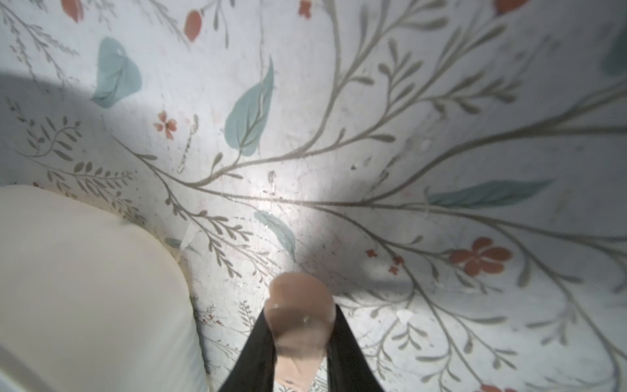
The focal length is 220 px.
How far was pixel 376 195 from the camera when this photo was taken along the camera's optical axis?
0.076 m

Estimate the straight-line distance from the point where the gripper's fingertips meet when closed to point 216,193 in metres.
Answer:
0.064

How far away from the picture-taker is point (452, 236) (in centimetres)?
7.4

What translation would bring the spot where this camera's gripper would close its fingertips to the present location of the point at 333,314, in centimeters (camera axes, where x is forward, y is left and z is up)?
(-1.7, -1.0, 1.0)

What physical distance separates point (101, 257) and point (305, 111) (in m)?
0.108

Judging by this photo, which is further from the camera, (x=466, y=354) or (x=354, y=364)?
(x=466, y=354)

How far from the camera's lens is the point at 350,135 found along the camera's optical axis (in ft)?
0.231

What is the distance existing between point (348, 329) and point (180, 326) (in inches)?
4.05

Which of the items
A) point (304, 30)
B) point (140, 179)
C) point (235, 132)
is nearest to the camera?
point (304, 30)

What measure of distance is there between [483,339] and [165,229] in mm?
155

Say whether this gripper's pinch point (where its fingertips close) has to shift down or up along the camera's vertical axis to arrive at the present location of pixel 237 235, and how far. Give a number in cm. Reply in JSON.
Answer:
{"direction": "up", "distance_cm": 3.1}

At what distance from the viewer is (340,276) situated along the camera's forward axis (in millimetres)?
96

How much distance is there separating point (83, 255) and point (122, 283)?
0.019 metres

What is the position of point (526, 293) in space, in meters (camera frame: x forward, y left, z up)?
(0.074, -0.076, -0.032)

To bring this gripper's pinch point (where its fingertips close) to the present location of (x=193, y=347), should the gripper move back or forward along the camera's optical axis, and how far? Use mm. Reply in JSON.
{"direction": "forward", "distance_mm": 52}

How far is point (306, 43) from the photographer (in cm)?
6.3

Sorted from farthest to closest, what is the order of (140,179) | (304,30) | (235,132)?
1. (140,179)
2. (235,132)
3. (304,30)

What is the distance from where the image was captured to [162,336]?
111 mm

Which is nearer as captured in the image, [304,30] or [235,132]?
[304,30]

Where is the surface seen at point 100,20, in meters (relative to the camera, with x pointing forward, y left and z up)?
(0.080, 0.074, 0.059)

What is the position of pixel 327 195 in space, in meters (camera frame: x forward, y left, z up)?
(0.082, -0.009, -0.001)

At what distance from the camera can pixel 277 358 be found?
80 mm

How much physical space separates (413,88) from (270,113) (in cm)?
4.4

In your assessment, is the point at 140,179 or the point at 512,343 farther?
the point at 140,179

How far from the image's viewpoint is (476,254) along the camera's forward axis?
0.074 metres

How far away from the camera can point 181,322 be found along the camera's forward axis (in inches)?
4.98

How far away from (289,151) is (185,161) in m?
0.049
